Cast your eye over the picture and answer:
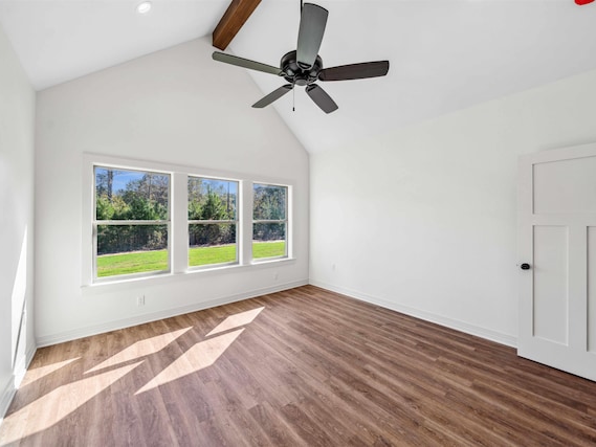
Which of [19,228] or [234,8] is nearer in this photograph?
[19,228]

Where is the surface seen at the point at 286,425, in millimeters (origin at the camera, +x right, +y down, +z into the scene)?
(-76, 1395, 1760)

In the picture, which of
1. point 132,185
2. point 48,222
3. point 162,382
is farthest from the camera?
point 132,185

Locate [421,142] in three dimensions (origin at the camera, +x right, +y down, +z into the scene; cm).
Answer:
(175, -114, 354)

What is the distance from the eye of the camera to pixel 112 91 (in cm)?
324

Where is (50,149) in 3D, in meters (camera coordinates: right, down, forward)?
(-2.73, -0.83, 2.90)

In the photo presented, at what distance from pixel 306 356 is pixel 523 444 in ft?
5.60

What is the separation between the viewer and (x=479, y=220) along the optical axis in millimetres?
3030

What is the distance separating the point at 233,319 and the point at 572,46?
4.66 metres

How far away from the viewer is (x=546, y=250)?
8.08 feet

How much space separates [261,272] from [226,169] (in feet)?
6.31

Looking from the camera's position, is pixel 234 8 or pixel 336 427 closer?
pixel 336 427

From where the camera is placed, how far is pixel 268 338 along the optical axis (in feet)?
9.93

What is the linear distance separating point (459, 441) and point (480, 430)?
21 cm

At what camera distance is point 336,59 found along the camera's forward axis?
132 inches

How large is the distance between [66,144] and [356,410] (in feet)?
13.1

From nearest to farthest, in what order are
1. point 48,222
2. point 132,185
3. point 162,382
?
point 162,382 → point 48,222 → point 132,185

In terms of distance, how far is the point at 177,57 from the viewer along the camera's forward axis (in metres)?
3.72

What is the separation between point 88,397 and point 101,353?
77 cm

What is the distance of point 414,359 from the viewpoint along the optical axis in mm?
2544

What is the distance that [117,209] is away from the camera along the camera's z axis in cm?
340

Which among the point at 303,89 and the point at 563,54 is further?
the point at 303,89

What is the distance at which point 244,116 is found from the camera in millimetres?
4406
